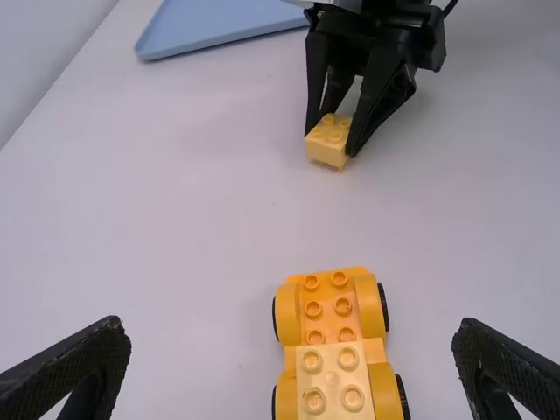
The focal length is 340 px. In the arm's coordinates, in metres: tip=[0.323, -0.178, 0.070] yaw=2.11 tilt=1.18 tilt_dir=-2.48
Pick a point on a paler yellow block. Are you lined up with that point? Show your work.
Paler yellow block: pixel (332, 379)
Where the gripper would land if lowered straight down: (334, 393)
Offset right in the picture ~ -0.001 m
Offset up in the picture ~ 0.005 m
Picture right, in the arm's axes = (cos(yaw), sin(yaw)) = (cos(2.11), sin(2.11)) = (-0.513, 0.858)
Picture up, in the arm's axes = (-sin(yaw), cos(yaw)) = (-0.858, -0.513)
Move = offset right * picture right + offset up * picture up = -0.001 * (-0.513, 0.858) + 0.005 * (-0.858, -0.513) = (-0.004, -0.003) m
Target = tip + move = (0.323, -0.178) + (-0.004, -0.003) = (0.319, -0.181) m
Length of the move = sqrt((-0.004)**2 + (-0.003)**2) = 0.005 m
Lined up (within 0.02 m)? 0.005 < 0.02, so yes
